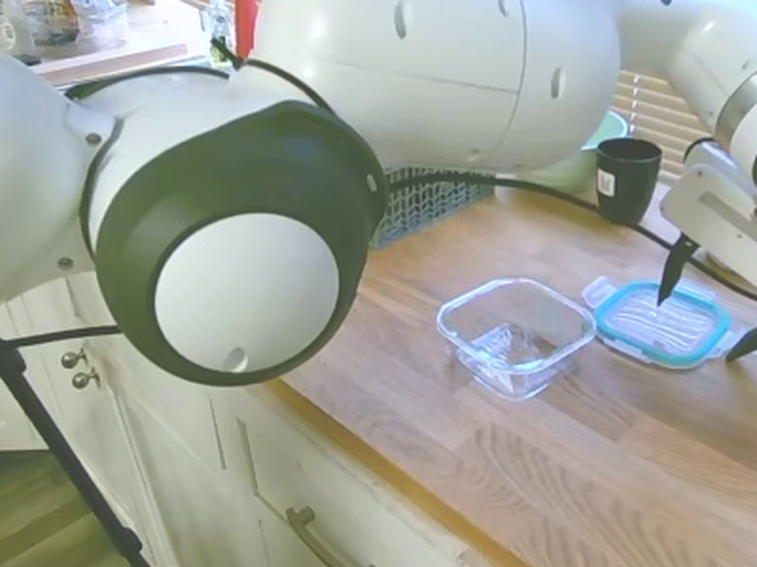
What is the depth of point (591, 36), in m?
0.36
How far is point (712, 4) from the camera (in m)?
0.52
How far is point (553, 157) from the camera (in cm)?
38.1
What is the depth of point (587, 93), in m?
0.36
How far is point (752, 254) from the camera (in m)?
0.65
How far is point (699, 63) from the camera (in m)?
0.53
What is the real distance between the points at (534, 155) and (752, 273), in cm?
36.5
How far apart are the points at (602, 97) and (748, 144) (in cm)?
17.1
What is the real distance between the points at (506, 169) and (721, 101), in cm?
21.3
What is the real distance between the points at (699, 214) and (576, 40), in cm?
35.8
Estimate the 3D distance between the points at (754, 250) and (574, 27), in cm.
37.0
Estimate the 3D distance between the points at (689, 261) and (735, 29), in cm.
25.4
